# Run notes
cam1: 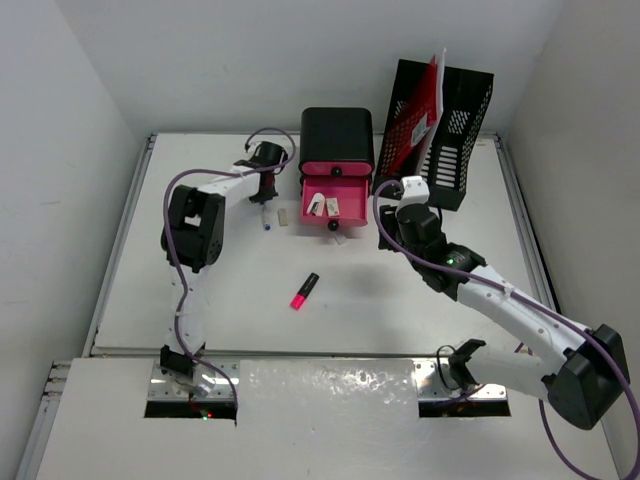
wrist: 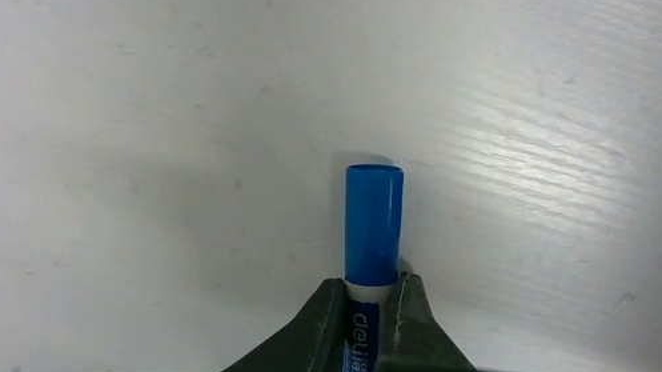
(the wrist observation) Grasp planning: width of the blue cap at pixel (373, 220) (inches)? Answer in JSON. {"estimate_in": 0.6}
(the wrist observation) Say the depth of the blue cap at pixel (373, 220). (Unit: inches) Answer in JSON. {"estimate_in": 5.3}
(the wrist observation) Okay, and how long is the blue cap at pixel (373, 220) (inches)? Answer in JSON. {"estimate_in": 1.3}
